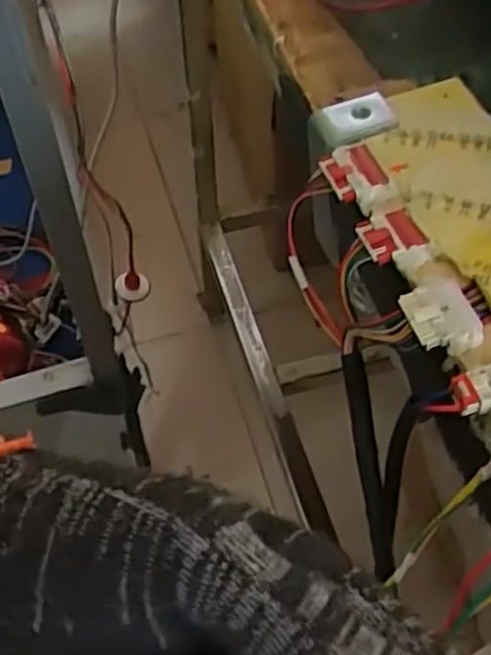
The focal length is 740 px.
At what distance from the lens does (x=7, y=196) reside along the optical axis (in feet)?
4.407

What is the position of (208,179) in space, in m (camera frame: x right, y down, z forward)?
(-0.053, -0.212, 1.068)

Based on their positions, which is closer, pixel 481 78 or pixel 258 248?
pixel 481 78

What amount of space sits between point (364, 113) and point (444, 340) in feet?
0.508

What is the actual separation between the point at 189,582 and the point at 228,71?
62.67 inches

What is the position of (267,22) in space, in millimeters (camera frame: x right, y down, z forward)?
(14, -195, 484)

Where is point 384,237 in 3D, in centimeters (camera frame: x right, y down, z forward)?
(6.2, -4.0, 33.8)

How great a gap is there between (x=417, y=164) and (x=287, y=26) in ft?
0.563

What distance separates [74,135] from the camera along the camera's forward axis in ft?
2.009

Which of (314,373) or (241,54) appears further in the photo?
(241,54)

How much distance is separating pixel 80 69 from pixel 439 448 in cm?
125.1

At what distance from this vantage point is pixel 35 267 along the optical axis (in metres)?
1.266

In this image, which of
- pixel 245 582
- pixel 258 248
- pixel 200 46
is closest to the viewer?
pixel 245 582

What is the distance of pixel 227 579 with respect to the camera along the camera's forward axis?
0.153 metres

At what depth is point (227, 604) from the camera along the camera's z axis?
0.500 ft

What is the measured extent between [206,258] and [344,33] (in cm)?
74.4

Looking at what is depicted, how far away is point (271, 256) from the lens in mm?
1236

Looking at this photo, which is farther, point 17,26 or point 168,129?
point 168,129

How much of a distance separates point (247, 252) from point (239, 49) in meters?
0.588

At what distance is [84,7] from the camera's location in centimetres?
226.6

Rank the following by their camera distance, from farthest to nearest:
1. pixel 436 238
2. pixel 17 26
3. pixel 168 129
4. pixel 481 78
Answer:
pixel 168 129
pixel 17 26
pixel 481 78
pixel 436 238

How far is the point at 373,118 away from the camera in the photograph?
1.299ft

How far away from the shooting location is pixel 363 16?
474 mm
